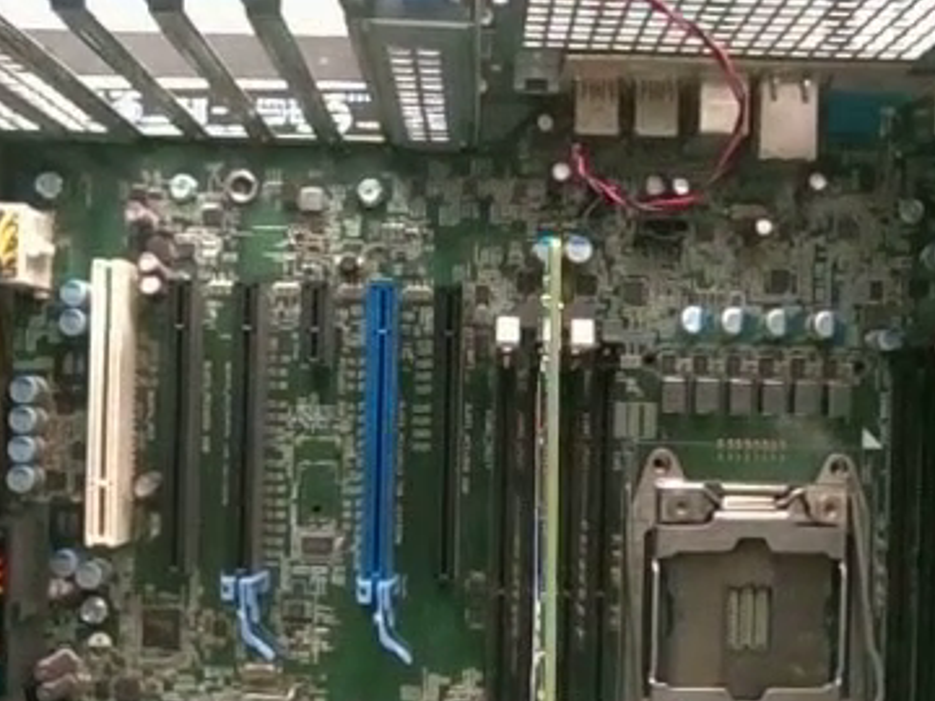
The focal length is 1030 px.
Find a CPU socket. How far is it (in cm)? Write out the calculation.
Pixel: (746, 650)
Endpoints: (630, 612), (868, 615)
Apparent size = √((868 − 630)² + (615 − 612)²) = 238 px
Actual size ≈ 7.5 cm
Depth = focal length × actual size ÷ apparent size = 1030 × 7.5 ÷ 238 = 32.5 cm
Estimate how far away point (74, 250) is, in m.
0.32
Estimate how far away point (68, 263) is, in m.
0.32
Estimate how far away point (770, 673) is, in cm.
31.8
